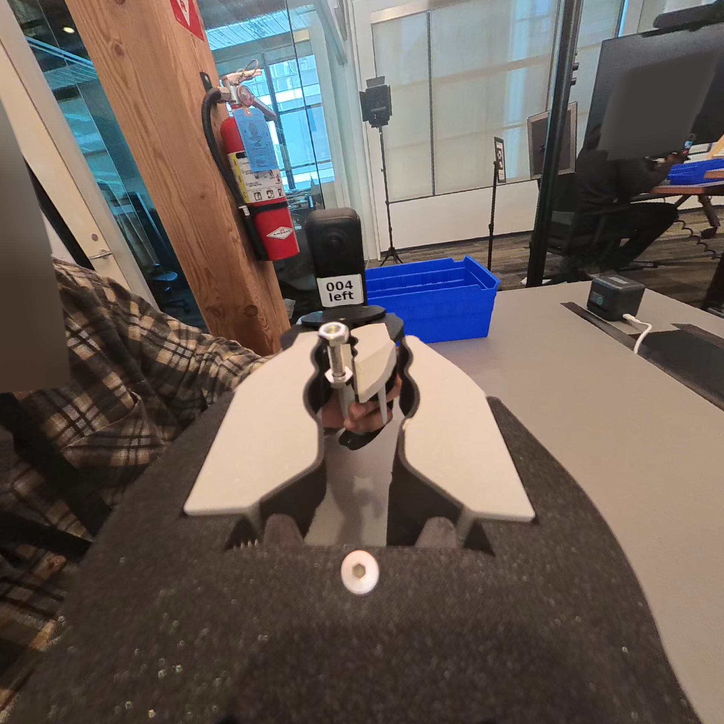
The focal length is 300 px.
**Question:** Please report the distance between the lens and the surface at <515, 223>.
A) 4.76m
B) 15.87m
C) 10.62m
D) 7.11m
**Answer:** A)

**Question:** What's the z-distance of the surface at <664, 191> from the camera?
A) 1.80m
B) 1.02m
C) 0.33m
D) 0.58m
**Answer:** A)

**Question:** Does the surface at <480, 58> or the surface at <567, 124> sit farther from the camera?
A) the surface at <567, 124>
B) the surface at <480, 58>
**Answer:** B)

